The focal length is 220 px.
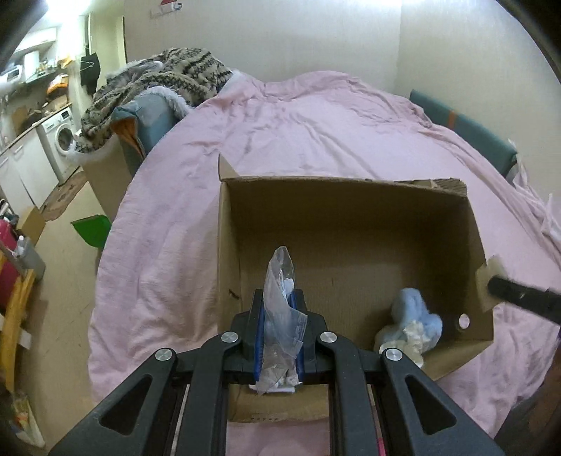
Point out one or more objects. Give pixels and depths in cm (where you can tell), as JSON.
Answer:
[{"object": "bed", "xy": [316, 116], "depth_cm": 82.9}, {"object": "blue plush", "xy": [414, 312], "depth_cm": 17.8}, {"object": "clear plastic bag", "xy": [281, 305]}, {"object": "box", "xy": [351, 218], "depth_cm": 23.6}]

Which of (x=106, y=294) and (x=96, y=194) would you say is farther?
(x=96, y=194)

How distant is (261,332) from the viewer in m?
0.084

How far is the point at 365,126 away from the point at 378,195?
829mm

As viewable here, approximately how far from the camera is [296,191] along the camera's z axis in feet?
0.600

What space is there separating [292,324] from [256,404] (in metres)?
0.110

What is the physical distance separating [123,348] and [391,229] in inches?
15.83

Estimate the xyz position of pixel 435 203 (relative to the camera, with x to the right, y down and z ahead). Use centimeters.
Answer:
(18.3, -4.1, 20.1)

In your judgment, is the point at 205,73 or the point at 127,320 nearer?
the point at 127,320

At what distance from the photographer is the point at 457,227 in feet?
0.680

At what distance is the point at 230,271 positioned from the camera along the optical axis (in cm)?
17.8

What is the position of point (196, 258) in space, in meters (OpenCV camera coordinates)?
(-0.113, 0.028, 0.285)

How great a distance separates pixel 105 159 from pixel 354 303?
30.36 inches

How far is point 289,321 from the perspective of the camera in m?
0.084

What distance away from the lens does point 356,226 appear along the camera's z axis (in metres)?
0.260

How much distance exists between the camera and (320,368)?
6.4 centimetres

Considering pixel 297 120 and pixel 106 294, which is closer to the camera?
pixel 106 294

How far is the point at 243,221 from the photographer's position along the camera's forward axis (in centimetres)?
22.8
